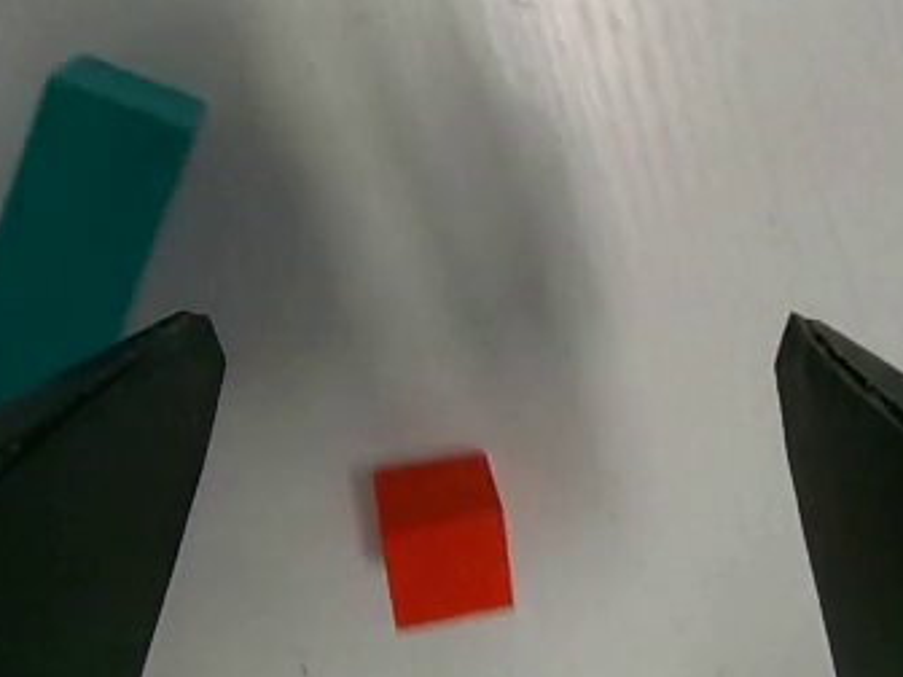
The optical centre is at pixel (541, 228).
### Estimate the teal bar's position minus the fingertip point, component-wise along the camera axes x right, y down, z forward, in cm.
(-7.2, -1.6, 2.9)

